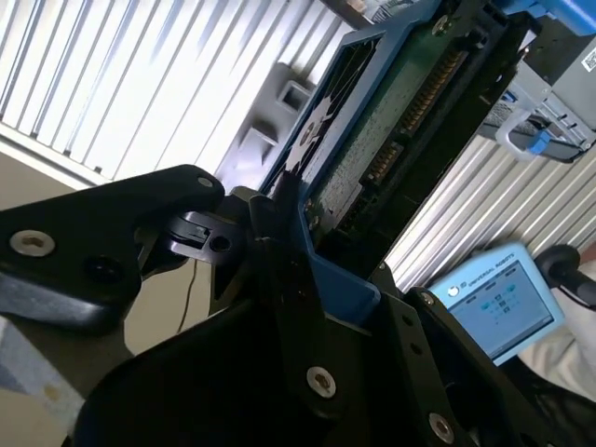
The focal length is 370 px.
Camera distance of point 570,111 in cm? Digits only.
32.3

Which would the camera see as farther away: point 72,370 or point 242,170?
point 242,170

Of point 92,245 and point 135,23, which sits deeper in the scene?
point 135,23

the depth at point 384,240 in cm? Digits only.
11.9

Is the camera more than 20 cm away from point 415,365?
no

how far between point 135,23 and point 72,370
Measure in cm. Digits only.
45.8

